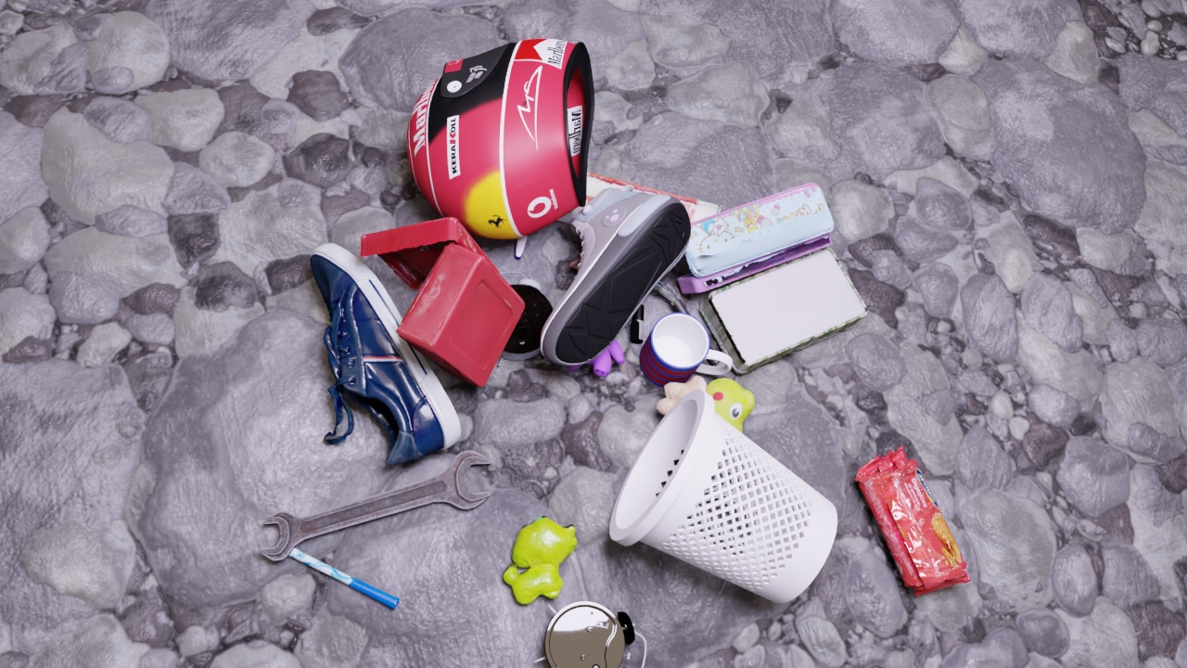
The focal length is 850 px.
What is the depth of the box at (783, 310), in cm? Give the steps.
Edge pixels: (714, 338), (851, 279)
Real size ≈ 19.9 cm
Size in pixels = √((851 − 714)² + (338 − 279)²) = 149 px
Distance from the camera = focal length × real size / size in pixels = 850 × 19.9 / 149 = 113.5 cm
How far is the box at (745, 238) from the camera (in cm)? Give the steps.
Edge pixels: (677, 279), (833, 222)
Real size ≈ 22.1 cm
Size in pixels = √((833 − 677)² + (279 − 222)²) = 166 px
Distance from the camera = focal length × real size / size in pixels = 850 × 22.1 / 166 = 113.2 cm
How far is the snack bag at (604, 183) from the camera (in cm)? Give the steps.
Edge pixels: (586, 187), (718, 211)
Real size ≈ 18.6 cm
Size in pixels = √((718 − 586)² + (211 − 187)²) = 134 px
Distance from the camera = focal length × real size / size in pixels = 850 × 18.6 / 134 = 118.0 cm
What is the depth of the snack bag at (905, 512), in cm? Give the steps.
Edge pixels: (878, 455), (942, 588)
Real size ≈ 18.1 cm
Size in pixels = √((942 − 878)² + (588 − 455)²) = 148 px
Distance from the camera = focal length × real size / size in pixels = 850 × 18.1 / 148 = 104.0 cm
